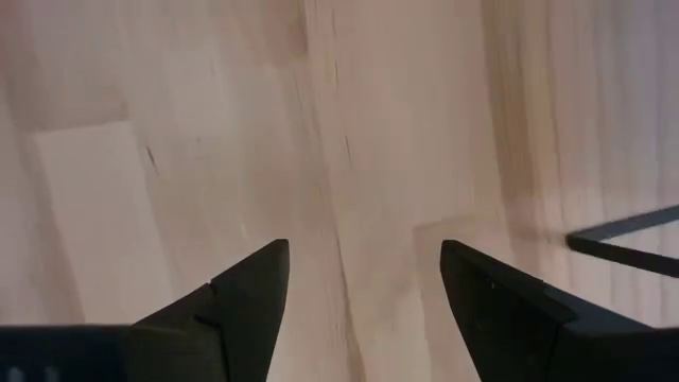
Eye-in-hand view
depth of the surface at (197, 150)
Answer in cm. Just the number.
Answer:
17.4
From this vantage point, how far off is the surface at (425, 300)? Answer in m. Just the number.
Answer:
0.219
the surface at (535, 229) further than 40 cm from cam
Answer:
Nope.
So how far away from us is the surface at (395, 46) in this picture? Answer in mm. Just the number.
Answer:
195
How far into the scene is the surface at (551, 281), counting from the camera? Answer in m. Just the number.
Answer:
0.245
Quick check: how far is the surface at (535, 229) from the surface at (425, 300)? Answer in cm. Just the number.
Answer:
9.2
